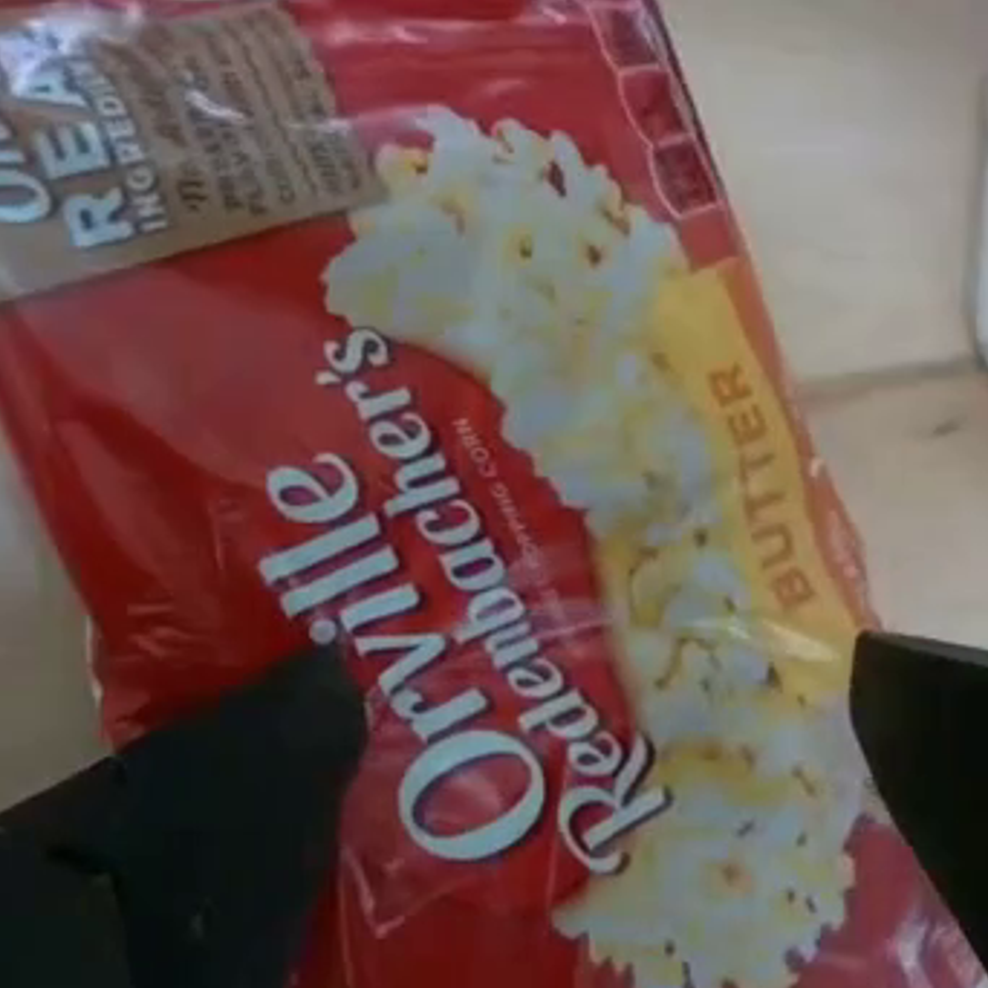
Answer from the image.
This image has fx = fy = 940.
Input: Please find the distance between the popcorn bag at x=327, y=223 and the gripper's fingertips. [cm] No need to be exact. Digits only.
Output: 6
